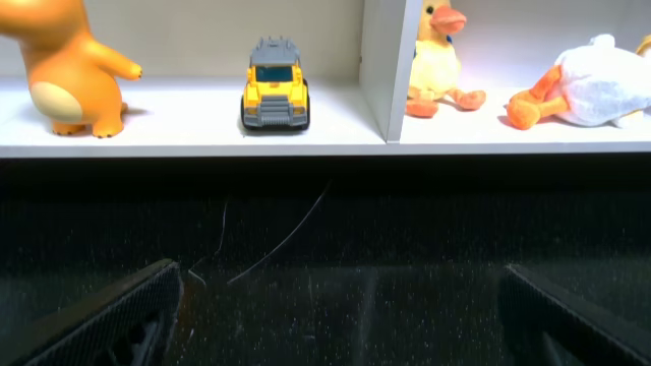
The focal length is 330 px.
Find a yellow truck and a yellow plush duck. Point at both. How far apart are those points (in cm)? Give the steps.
Yellow truck: pixel (276, 85), depth ≈ 28.0 cm
Yellow plush duck: pixel (437, 61), depth ≈ 33.6 cm
Offset in the image plane ≈ 16.4 cm
Depth offset = 33.6 − 28.0 = 5.6 cm
Distance = √(offset in the image plane² + depth offset²) = √(16.4² + 5.6²) = 17.3 cm
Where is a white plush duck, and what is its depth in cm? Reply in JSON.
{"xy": [595, 85], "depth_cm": 29.8}
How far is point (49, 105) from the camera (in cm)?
27.0
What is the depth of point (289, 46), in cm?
29.9
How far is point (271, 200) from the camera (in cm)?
38.2
